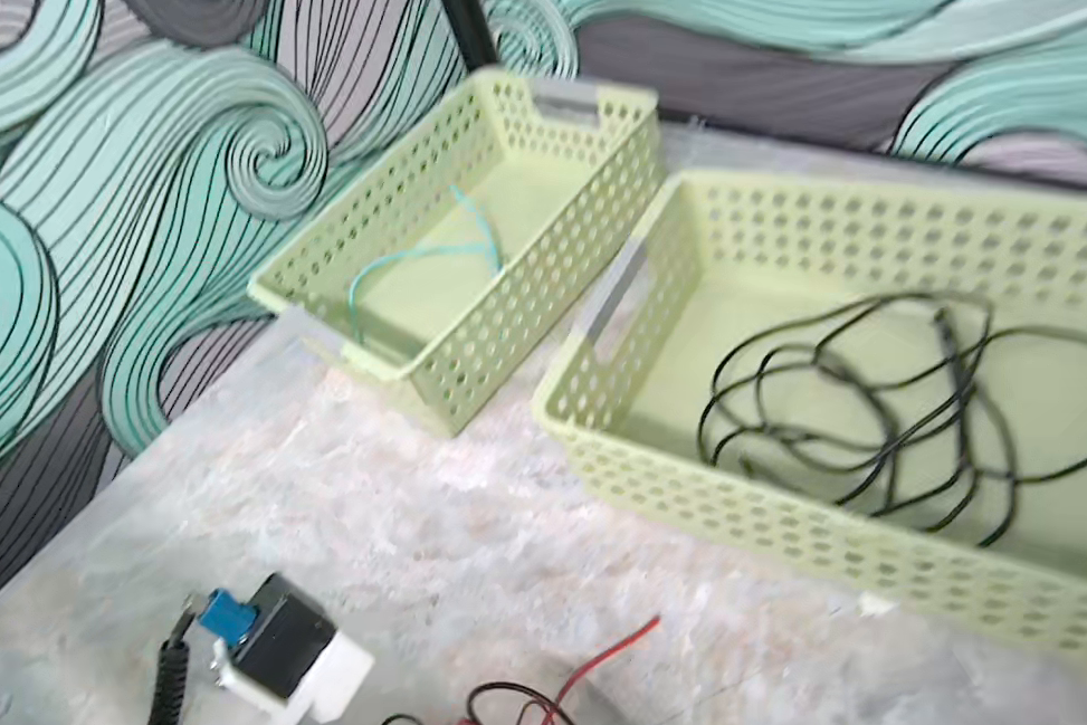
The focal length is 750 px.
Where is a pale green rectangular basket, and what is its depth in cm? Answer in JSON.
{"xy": [751, 251], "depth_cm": 51.8}
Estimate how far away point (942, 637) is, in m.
0.367
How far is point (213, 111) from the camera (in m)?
0.643
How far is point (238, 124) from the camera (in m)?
0.661
